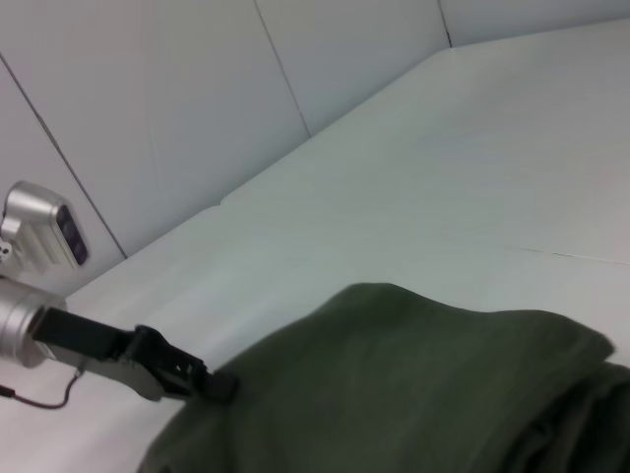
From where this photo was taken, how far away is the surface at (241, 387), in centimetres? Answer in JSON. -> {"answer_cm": 45.2}
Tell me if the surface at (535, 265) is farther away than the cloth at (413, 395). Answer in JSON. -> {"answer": true}
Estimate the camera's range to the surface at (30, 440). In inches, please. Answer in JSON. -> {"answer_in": 21.7}
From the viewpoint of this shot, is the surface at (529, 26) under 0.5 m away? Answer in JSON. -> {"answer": false}
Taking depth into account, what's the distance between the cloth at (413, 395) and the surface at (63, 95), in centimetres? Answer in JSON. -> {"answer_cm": 66.8}
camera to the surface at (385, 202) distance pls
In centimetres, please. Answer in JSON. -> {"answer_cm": 67.8}
